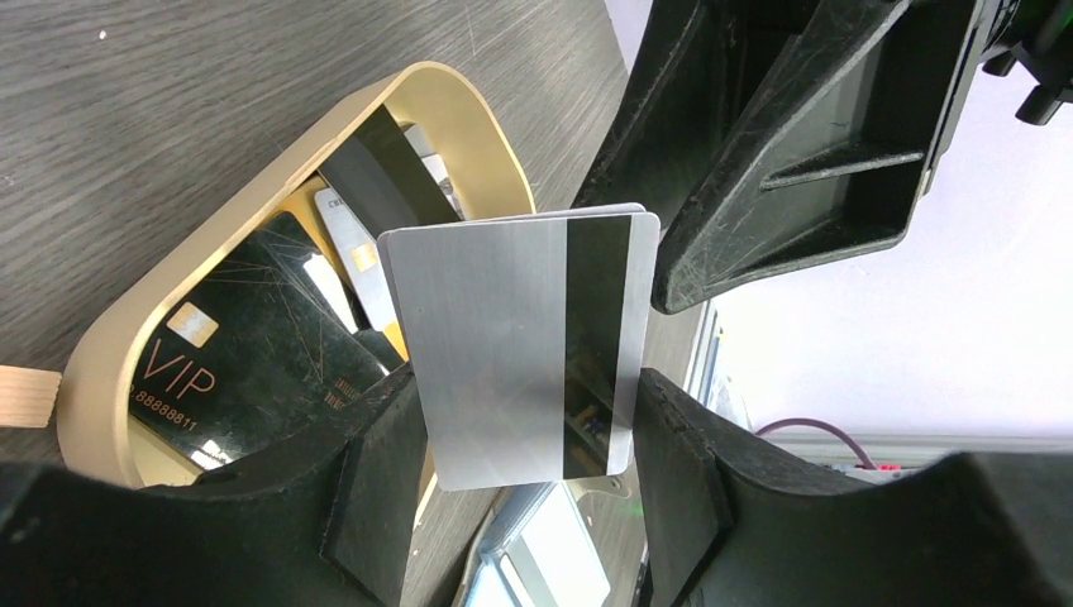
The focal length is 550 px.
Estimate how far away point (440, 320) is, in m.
0.117
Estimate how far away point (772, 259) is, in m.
0.138
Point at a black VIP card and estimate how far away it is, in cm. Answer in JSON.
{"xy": [254, 363], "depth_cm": 16.3}
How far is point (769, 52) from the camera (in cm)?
15.5
